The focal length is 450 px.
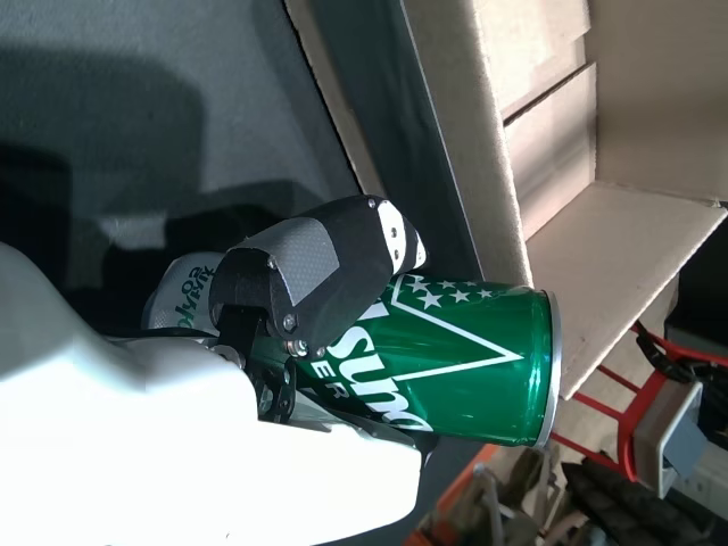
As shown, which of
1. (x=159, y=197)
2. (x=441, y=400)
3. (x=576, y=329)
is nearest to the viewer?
(x=441, y=400)

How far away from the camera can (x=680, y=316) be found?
8.834 ft

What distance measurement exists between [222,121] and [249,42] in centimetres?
3.1

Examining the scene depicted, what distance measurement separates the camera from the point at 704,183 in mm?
275

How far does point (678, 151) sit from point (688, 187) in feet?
0.08

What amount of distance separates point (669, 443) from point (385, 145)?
1661 mm

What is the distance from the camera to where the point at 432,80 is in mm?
136

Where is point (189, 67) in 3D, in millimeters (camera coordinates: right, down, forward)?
(-64, -75, 160)

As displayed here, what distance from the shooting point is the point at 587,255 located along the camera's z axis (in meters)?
0.28

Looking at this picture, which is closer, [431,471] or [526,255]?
[526,255]

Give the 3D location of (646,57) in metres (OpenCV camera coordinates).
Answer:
(0.163, -0.127, 0.258)

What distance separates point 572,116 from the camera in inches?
11.27

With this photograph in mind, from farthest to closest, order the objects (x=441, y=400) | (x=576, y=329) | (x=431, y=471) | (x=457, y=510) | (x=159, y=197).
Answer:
(x=457, y=510) → (x=431, y=471) → (x=576, y=329) → (x=159, y=197) → (x=441, y=400)

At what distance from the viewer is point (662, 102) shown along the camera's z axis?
266 mm

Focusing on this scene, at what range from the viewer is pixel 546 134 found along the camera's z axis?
27.5cm

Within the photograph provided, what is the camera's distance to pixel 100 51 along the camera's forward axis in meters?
0.14

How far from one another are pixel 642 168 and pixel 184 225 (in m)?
0.29

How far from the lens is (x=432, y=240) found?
7.65 inches

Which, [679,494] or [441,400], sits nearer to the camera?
[441,400]

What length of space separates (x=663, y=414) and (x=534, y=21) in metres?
1.59

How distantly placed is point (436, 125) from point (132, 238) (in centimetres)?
11.8

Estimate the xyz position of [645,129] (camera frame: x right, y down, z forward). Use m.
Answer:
(0.178, -0.094, 0.284)

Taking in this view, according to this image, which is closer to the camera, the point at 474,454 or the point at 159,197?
the point at 159,197
